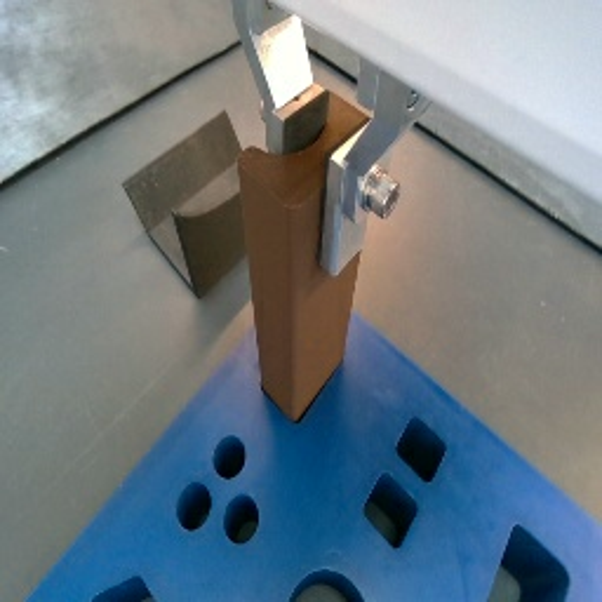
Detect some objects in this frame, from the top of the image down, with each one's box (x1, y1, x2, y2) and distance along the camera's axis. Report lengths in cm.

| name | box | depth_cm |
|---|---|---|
| gray metal bracket | [122, 113, 245, 296] | 35.9 |
| blue board with holes | [31, 317, 602, 602] | 21.3 |

